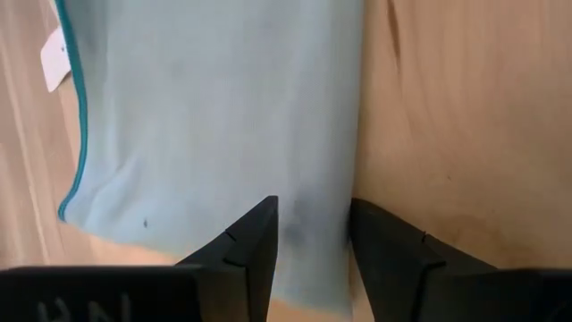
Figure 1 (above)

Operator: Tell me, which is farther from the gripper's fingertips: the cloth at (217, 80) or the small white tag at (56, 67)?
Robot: small white tag
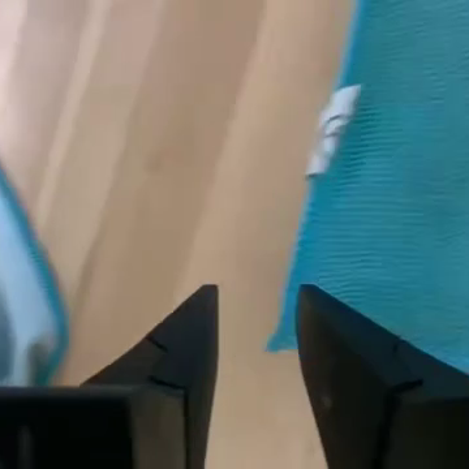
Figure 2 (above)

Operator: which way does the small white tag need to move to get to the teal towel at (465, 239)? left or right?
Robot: right
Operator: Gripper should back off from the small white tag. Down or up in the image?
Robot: down
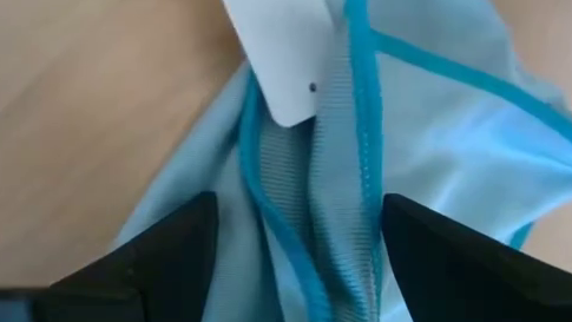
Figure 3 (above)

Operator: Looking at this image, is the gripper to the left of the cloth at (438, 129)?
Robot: Yes.
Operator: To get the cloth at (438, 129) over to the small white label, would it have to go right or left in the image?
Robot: left
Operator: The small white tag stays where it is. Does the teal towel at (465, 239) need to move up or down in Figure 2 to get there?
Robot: up
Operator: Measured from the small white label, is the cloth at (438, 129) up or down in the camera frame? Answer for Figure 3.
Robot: down
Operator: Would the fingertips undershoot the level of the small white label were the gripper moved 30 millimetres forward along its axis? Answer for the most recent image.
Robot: No.
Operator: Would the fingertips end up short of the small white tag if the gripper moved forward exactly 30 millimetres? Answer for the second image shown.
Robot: Yes.
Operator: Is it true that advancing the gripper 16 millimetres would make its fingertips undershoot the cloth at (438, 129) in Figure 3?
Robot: Yes.
